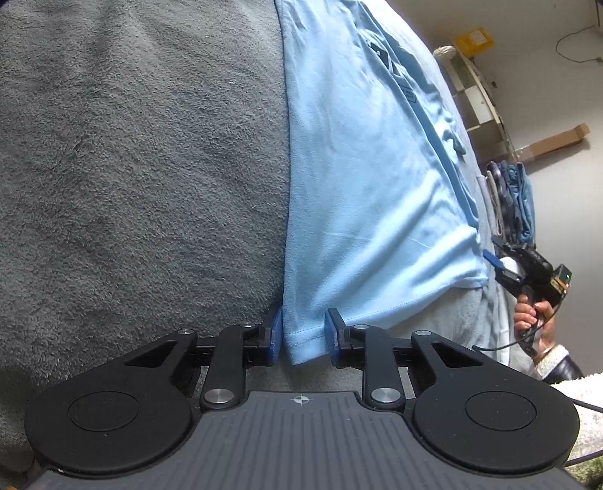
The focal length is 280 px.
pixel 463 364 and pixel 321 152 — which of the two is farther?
pixel 321 152

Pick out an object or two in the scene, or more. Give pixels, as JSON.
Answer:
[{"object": "black cable", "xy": [505, 345]}, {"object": "fuzzy white cuff", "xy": [554, 358]}]

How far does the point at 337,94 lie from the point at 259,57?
8.2cm

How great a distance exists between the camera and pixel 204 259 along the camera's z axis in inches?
5.00

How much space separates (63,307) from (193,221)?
0.07m

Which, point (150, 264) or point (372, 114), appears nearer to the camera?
point (150, 264)

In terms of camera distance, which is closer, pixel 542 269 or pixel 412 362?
pixel 412 362

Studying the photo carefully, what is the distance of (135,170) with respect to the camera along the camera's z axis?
4.21 inches

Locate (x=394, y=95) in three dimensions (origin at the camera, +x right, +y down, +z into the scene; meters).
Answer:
(0.126, -0.213, 0.336)

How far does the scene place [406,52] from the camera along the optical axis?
0.42 metres

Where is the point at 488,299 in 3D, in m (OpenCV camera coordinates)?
(0.380, 0.104, 0.484)

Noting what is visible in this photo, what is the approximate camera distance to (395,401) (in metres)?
0.06

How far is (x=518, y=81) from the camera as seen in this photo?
1.39 metres

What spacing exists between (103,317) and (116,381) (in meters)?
0.04

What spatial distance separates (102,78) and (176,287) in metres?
0.11

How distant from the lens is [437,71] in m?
0.87

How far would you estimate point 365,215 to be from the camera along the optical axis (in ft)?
0.70

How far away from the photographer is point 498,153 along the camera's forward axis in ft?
4.95
